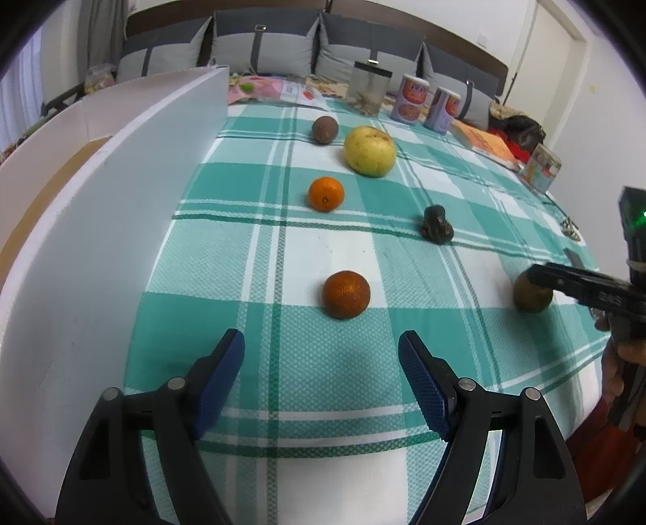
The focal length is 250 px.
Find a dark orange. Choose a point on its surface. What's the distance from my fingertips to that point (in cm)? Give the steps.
Where the fingertips would meet: at (319, 332), depth ≈ 13.1 cm
Dark orange: at (346, 294), depth ≈ 15.2 cm
Forward = object depth − fingertip depth = 15.2 − 13.1 = 2.1 cm
Right of the fingertips ≈ 1.6 cm
Down from the fingertips ≈ -1.8 cm
Straight-line distance = √(forward² + right² + down²) = √(2.1² + 1.6² + (-1.8)²) = 3.2 cm
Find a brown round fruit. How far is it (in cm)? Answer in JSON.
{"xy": [324, 129], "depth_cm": 30.5}
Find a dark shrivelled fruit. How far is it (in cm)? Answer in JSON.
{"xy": [436, 224], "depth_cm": 21.7}
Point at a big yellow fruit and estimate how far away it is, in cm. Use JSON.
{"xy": [369, 150], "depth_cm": 25.8}
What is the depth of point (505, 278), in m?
0.224
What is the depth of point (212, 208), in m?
0.212
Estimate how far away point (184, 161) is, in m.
0.205
